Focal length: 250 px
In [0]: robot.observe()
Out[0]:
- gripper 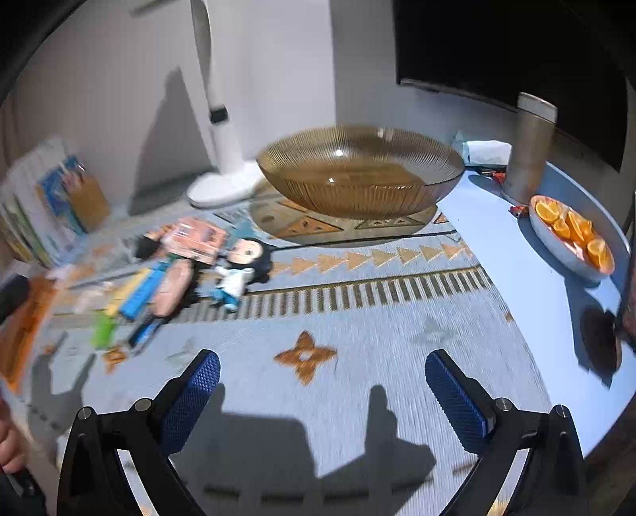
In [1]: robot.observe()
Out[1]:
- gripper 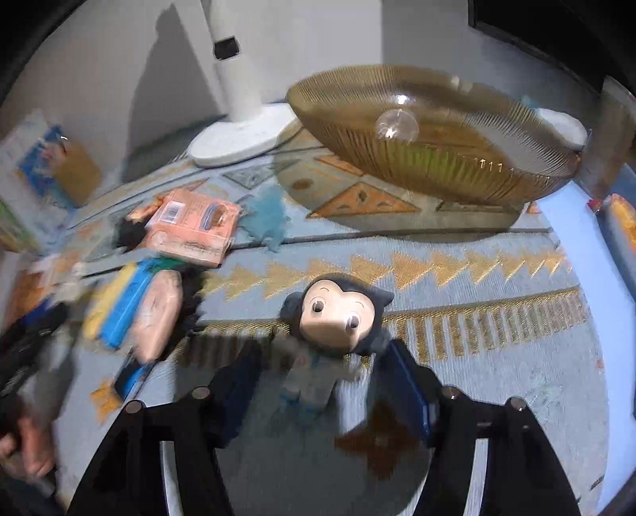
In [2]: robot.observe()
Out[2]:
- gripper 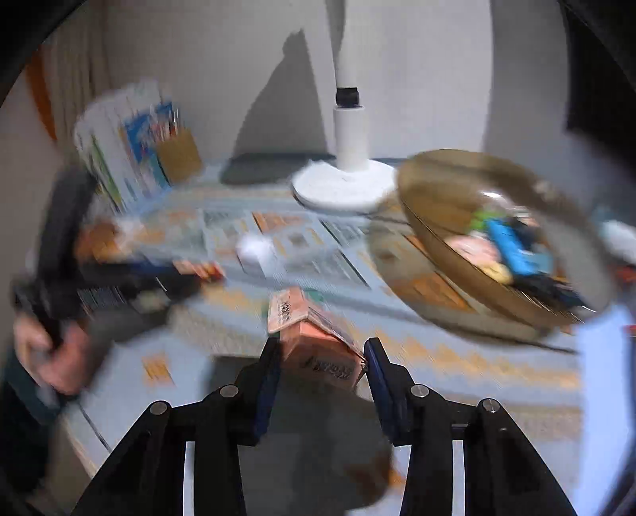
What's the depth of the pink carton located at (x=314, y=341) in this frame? 10.6cm
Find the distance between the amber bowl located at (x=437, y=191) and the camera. 26.6cm
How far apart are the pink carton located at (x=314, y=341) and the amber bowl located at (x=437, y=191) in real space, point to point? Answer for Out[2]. 25.8cm
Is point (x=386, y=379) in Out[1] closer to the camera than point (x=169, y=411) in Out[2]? no
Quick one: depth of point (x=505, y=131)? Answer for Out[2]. 24.4cm
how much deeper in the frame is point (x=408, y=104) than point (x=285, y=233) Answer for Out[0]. 8.7cm
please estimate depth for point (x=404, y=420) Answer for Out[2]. 6.4cm
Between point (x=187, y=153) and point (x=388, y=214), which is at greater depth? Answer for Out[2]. point (x=187, y=153)
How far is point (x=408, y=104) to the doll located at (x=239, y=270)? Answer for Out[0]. 48.5cm
